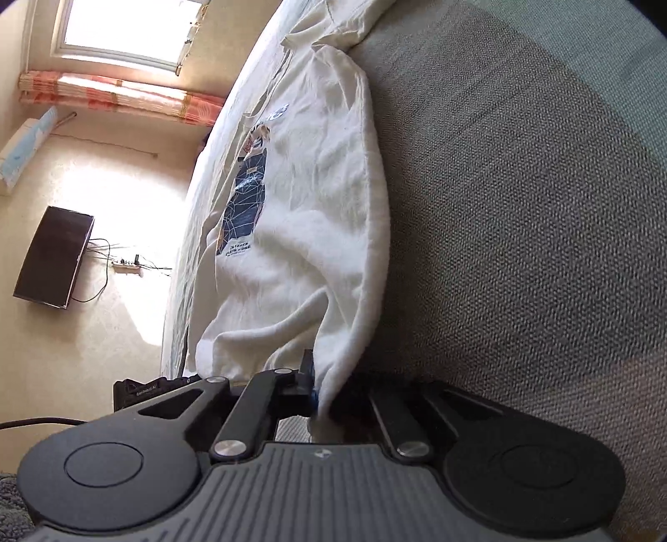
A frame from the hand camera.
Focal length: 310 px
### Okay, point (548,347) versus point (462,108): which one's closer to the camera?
Of the two, point (548,347) and point (462,108), the one nearest the camera is point (548,347).

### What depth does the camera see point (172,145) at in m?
Looking through the camera, point (172,145) is about 2.460 metres away.

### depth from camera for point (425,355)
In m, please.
Seen from the camera, point (425,355) lies at a depth of 0.103 metres.

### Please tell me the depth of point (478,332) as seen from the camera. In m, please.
From the viewpoint of this photo, point (478,332) is 0.087 metres away.

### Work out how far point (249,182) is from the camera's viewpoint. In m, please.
In camera coordinates, point (249,182) has a depth of 0.292 metres.

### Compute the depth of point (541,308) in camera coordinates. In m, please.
Point (541,308) appears at a camera distance of 0.069 metres.

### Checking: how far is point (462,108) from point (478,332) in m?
Point (462,108) and point (478,332) sit about 0.082 metres from each other.

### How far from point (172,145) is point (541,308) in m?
Point (541,308) and point (172,145) sit about 3.116 metres from each other.

